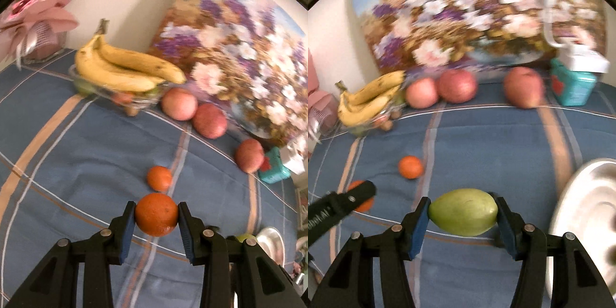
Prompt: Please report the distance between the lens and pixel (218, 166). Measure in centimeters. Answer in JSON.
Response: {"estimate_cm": 28.3}

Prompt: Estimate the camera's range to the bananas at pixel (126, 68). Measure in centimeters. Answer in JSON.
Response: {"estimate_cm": 24.5}

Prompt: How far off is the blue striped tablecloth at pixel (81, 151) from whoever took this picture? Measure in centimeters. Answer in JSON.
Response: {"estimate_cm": 20.4}

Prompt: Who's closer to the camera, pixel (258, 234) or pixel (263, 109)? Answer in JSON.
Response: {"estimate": "pixel (258, 234)"}

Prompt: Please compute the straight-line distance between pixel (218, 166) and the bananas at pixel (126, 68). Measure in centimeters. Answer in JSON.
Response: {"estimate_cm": 26.9}

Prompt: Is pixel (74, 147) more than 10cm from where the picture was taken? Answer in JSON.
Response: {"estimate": true}

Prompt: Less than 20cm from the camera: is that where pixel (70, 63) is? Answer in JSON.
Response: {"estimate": false}

